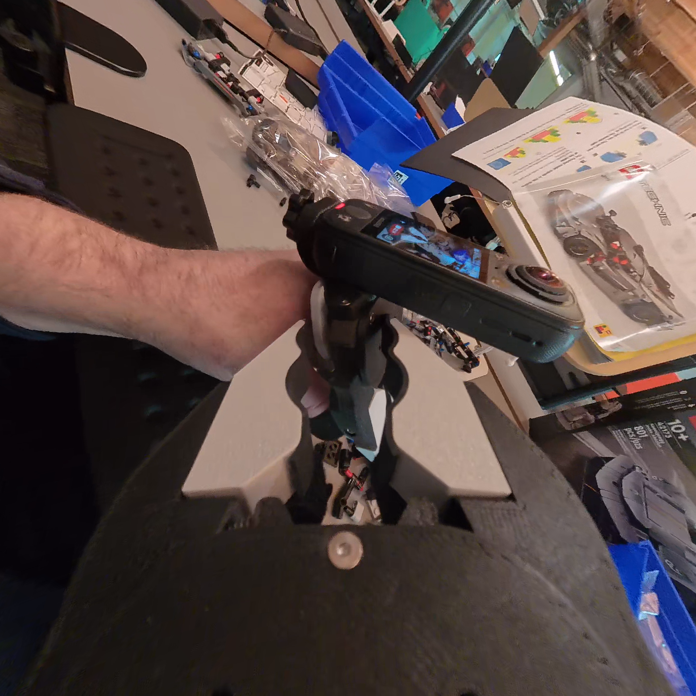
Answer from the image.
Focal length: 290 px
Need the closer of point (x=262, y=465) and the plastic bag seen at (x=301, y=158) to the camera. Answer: point (x=262, y=465)
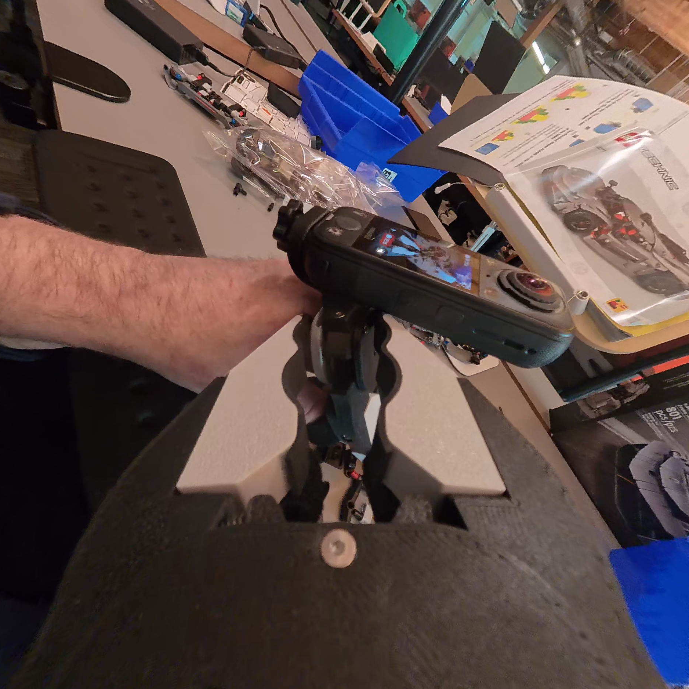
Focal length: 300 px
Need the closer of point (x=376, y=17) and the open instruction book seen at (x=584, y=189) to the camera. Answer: the open instruction book seen at (x=584, y=189)
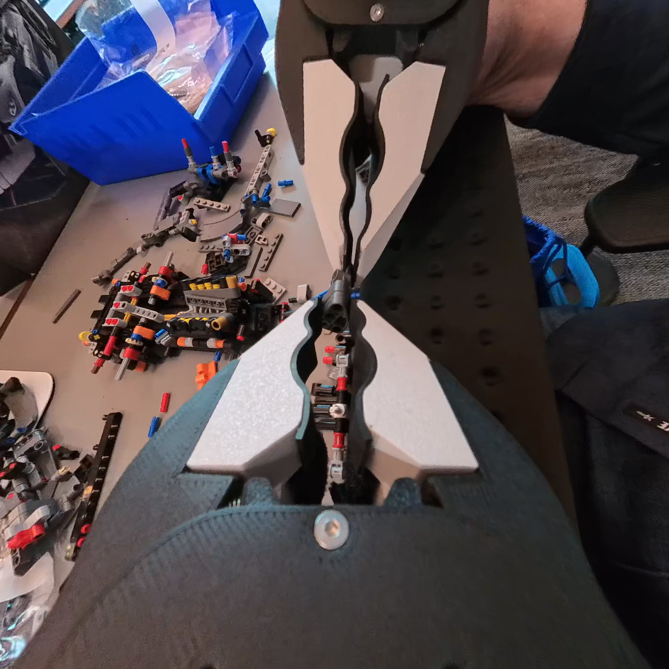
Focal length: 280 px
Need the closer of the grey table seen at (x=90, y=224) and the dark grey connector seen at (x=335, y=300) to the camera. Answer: the dark grey connector
